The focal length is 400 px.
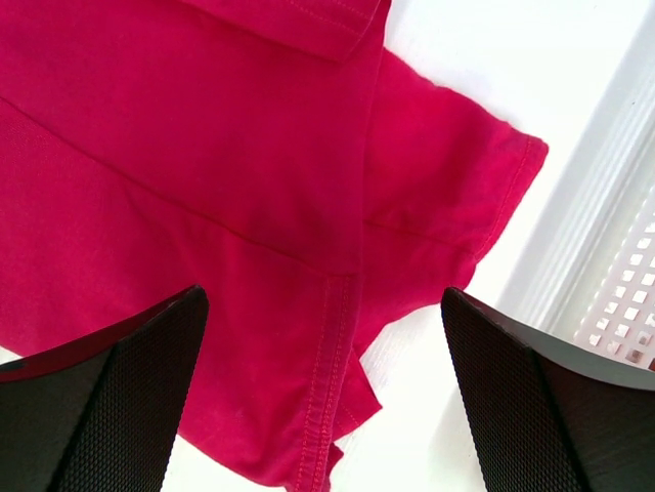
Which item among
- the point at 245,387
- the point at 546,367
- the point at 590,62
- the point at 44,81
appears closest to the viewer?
the point at 546,367

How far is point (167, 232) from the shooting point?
0.16 meters

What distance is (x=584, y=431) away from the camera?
0.07 metres

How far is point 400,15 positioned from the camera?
0.612 feet

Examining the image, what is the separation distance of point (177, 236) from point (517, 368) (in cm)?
13.1

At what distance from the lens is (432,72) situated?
0.20 metres

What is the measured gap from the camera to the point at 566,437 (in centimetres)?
7.2

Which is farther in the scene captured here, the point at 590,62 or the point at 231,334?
the point at 590,62

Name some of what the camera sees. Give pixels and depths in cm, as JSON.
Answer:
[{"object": "shirt", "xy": [206, 185], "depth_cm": 16.3}]

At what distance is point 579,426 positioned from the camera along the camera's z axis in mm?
69

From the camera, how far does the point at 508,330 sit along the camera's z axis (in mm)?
101

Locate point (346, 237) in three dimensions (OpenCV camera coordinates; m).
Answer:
(0.007, -0.003, 0.169)

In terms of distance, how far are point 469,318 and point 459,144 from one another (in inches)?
3.87

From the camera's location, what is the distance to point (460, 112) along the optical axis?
19.2 cm

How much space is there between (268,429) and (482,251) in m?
0.12

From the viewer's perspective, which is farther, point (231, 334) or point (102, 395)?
point (231, 334)

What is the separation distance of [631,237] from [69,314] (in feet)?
1.00

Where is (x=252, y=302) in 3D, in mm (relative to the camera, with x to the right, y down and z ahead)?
(-33, 25, 175)
